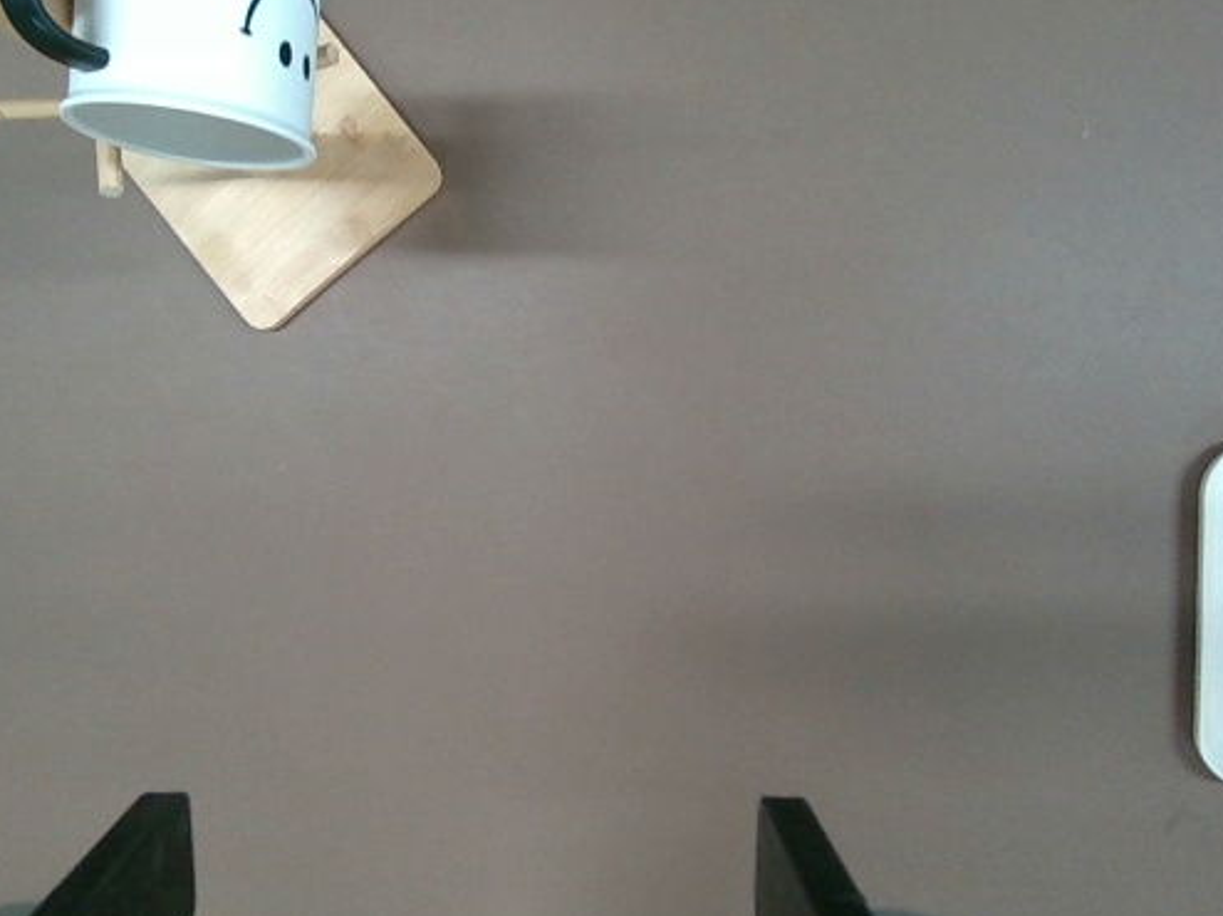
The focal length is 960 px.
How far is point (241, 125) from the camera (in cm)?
35.3
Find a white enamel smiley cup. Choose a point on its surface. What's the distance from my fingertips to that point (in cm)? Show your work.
Where the fingertips would meet: at (475, 848), depth ~ 16.4 cm
White enamel smiley cup: at (189, 48), depth ~ 33.0 cm
Forward = object depth - fingertip depth = 33.0 - 16.4 = 16.6 cm
Right of the fingertips ~ -10.9 cm
Down from the fingertips ~ -21.4 cm
Total distance = sqrt(forward**2 + right**2 + down**2) = sqrt(16.6**2 + (-10.9)**2 + (-21.4)**2) = 29.2 cm
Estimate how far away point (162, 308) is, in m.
0.64
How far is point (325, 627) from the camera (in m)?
0.65
